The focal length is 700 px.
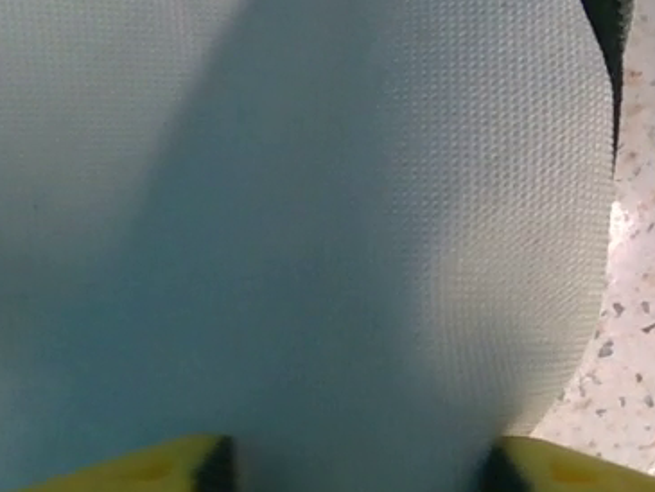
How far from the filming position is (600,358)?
159 millimetres

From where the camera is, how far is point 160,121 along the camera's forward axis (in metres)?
0.104

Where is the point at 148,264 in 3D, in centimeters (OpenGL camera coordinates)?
(-2.7, -0.3, -10.8)

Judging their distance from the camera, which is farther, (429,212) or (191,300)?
(191,300)

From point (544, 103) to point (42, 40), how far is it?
2.75 inches

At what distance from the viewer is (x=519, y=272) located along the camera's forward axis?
84 millimetres

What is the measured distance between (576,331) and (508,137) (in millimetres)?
27

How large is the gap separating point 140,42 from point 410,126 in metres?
0.044

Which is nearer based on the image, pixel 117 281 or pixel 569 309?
pixel 569 309

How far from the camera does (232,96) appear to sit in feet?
0.328

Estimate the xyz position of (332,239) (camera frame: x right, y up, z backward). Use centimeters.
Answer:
(0.1, 0.1, -9.2)

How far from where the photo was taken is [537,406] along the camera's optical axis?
0.295 ft

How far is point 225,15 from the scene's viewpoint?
0.099 metres

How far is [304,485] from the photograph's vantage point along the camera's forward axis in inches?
3.70

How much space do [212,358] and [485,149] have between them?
0.050 metres

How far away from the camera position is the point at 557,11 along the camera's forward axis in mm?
84

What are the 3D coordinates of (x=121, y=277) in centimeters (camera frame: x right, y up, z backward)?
(-3.2, -0.5, -10.8)

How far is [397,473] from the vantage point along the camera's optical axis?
88 millimetres

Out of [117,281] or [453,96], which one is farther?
[117,281]

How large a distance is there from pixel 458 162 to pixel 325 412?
0.036 metres
